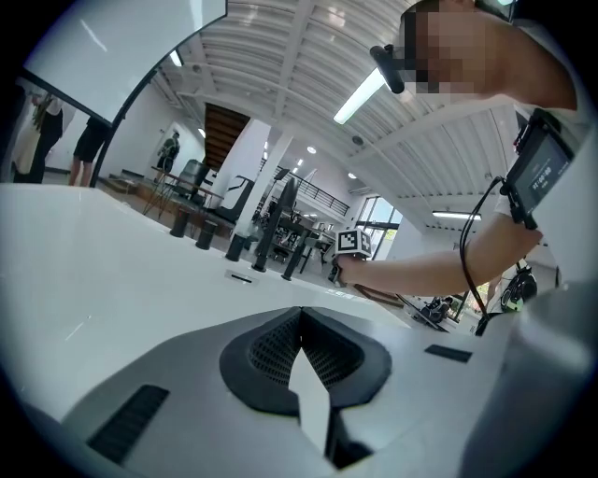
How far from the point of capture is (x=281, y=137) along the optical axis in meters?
2.655

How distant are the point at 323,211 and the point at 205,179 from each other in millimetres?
4565

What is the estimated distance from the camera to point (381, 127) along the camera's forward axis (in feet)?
5.980

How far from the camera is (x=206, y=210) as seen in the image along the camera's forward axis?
8.982 feet

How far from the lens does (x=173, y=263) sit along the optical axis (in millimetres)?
352

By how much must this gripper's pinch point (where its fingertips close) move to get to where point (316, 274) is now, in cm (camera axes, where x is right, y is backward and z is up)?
(41.0, -327.4, -82.3)

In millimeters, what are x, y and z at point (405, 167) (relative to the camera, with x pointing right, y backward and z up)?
(2252, -2389, 1496)

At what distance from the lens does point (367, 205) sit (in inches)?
246.82

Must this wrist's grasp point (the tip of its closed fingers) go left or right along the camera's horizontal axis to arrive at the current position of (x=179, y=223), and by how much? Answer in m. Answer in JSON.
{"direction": "left", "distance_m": 0.380}

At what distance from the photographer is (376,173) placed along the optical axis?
3.158m

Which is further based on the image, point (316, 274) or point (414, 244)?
point (414, 244)

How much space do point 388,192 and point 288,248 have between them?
10.445ft

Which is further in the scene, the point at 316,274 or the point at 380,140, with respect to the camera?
the point at 316,274

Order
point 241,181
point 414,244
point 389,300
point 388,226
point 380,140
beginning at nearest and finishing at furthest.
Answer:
point 380,140
point 241,181
point 389,300
point 414,244
point 388,226

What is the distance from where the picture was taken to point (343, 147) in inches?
112.56

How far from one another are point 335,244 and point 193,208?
3.136 m

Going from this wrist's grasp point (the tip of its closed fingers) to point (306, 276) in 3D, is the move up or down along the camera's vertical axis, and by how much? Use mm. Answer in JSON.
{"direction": "down", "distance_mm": 740}

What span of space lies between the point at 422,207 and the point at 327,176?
3.922 meters

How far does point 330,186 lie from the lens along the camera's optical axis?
5.940 metres

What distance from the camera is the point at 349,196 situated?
614.2 centimetres

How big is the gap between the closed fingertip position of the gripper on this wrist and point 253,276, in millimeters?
374

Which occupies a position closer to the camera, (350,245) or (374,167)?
(350,245)

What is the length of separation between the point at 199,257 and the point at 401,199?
15.433 feet

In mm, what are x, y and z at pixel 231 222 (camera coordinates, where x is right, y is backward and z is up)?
(-1505, -2956, 347)

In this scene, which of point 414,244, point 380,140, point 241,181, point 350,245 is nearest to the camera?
point 350,245

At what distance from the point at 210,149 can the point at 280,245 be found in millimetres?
3861

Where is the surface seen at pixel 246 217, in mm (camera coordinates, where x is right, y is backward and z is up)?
(-1057, -2716, 407)
